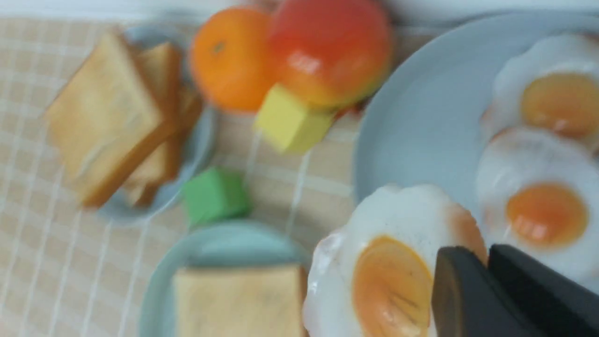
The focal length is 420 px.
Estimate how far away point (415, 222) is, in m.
0.132
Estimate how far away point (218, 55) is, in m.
0.290
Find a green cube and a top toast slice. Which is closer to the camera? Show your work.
Green cube: at (215, 194), depth ≈ 31.2 cm
Top toast slice: at (111, 124), depth ≈ 36.2 cm
Depths: 31.2 < 36.2
Closer: green cube
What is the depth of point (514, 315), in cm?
8.4
